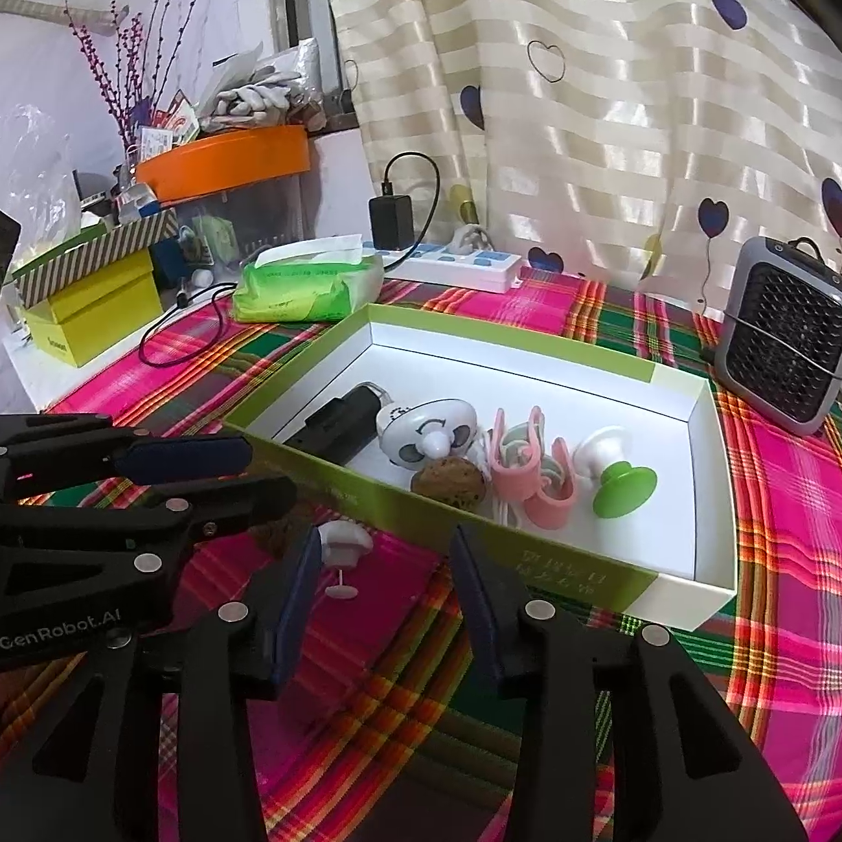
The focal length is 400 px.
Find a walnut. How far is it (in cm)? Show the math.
Pixel: (449, 484)
Edge pixels: (419, 469), (486, 491)
Span in pixels = sqrt((486 - 419)**2 + (491 - 469)**2) = 71 px
True span ~ 3.0 cm
Depth = focal length * true span / span in pixels = 400 * 3.0 / 71 = 16.9 cm
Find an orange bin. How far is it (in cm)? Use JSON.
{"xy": [229, 159], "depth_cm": 38.7}
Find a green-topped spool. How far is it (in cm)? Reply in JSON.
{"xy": [620, 483], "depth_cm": 14.9}
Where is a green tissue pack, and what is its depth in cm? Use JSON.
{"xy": [310, 288], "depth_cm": 35.3}
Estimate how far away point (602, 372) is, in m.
0.22
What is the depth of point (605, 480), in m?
0.16
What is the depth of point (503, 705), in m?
0.11
